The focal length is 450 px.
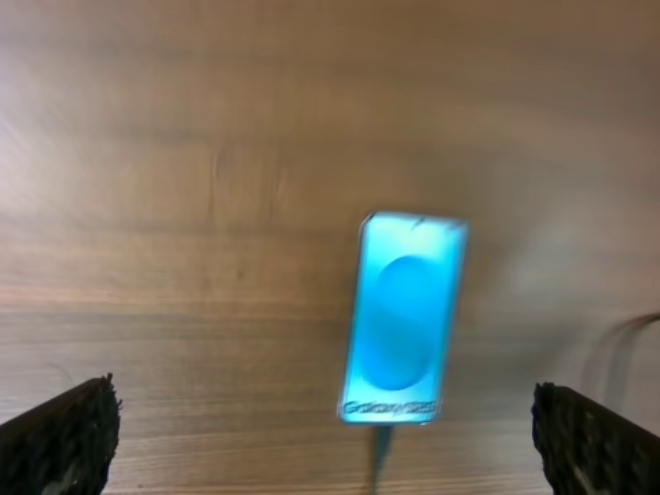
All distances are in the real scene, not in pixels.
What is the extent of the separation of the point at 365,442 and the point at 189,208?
0.664 feet

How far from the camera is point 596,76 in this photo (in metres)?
0.310

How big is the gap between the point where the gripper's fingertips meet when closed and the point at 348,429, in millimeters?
238

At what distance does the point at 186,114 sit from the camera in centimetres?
25.9

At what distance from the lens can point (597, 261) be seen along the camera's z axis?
335 millimetres

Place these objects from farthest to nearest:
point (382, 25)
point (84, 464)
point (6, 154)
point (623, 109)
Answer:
1. point (623, 109)
2. point (382, 25)
3. point (6, 154)
4. point (84, 464)

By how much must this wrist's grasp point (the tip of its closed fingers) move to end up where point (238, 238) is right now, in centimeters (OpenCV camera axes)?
(-5.7, -3.9, 18.1)

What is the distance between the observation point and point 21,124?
242mm

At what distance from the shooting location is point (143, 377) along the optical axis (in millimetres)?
278

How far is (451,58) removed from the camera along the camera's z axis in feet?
0.937

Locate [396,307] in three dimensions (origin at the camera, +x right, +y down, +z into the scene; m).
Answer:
(0.044, 0.040, 0.298)

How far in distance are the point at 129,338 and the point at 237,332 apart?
0.211 feet

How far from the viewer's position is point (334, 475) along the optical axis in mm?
317

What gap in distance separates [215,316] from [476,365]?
191 mm

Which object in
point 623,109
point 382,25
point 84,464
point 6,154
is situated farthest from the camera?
point 623,109

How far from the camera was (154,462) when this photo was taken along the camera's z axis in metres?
0.288

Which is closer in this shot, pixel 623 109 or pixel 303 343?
pixel 303 343

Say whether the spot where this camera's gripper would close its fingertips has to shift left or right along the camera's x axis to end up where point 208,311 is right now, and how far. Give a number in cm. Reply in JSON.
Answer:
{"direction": "left", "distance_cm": 7.6}

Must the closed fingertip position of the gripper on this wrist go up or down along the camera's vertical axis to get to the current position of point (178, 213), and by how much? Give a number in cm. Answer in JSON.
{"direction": "up", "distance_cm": 5.4}

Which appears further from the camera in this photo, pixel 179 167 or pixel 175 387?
pixel 175 387

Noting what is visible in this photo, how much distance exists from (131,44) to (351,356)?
0.231 m

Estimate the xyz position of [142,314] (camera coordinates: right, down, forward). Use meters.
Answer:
(-0.114, 0.041, 0.272)

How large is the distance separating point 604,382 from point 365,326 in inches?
8.50

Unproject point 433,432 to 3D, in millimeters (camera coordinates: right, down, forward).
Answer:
(77, 138, 329)

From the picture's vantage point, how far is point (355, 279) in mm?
296

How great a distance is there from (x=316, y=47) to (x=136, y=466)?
287 millimetres
